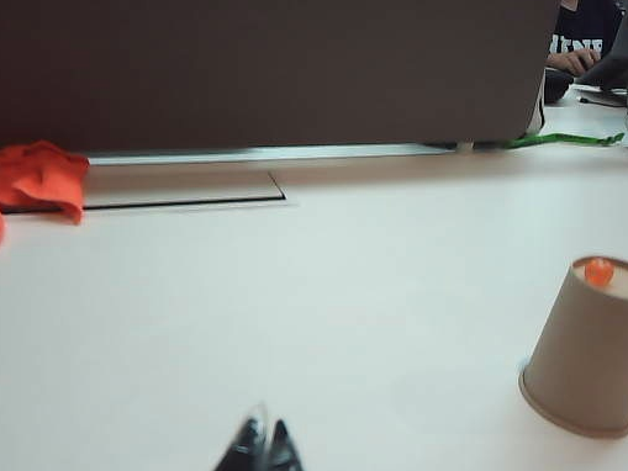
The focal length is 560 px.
Determine how far the end effector tips are from the cup. Give it in mm. Roughly is fine. Leave out the unit.

287

How far am I from the orange die, measured at the fingertips in mm? Roughly is fine. Leave out the unit.

296

